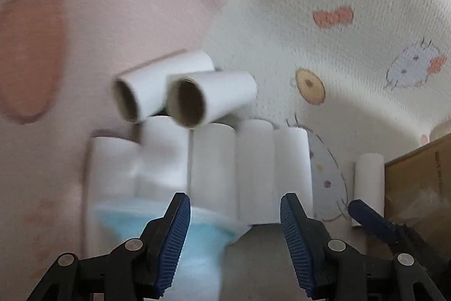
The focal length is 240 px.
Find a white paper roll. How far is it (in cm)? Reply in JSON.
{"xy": [214, 171], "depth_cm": 22.0}
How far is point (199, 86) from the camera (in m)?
0.212
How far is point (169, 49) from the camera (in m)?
0.252
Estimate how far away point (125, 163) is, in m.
0.188
